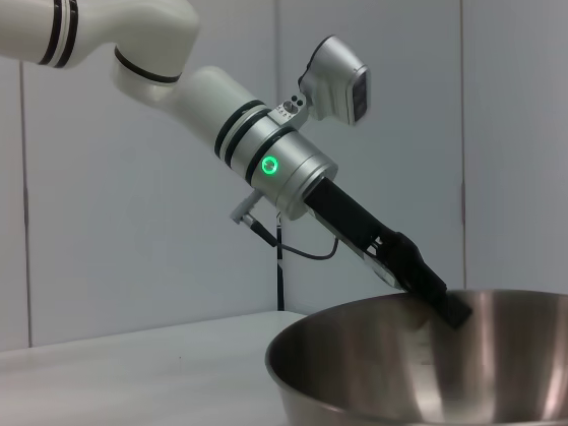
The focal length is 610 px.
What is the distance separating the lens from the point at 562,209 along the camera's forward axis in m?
0.637

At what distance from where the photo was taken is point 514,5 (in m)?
0.684

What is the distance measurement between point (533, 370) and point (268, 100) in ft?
2.401

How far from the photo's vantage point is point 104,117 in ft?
2.932

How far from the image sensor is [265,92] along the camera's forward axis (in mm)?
1057

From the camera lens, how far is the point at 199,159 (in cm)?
98.4

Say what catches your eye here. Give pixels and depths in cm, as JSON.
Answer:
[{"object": "bowl", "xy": [445, 381], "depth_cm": 45.1}]

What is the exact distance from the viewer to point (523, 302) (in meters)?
0.441

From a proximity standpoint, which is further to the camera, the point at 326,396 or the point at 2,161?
the point at 2,161

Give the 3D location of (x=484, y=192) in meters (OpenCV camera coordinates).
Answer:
(0.234, -0.024, 0.720)

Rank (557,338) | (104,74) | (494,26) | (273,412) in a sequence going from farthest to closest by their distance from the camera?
(104,74)
(494,26)
(273,412)
(557,338)

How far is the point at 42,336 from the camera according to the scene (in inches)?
33.29

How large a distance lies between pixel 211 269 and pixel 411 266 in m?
0.583

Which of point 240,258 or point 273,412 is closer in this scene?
point 273,412

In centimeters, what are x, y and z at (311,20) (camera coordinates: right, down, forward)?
(4.4, -30.9, 99.6)

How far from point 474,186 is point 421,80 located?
163 mm

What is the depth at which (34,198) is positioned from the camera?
2.752 feet

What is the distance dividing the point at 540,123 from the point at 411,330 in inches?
12.57
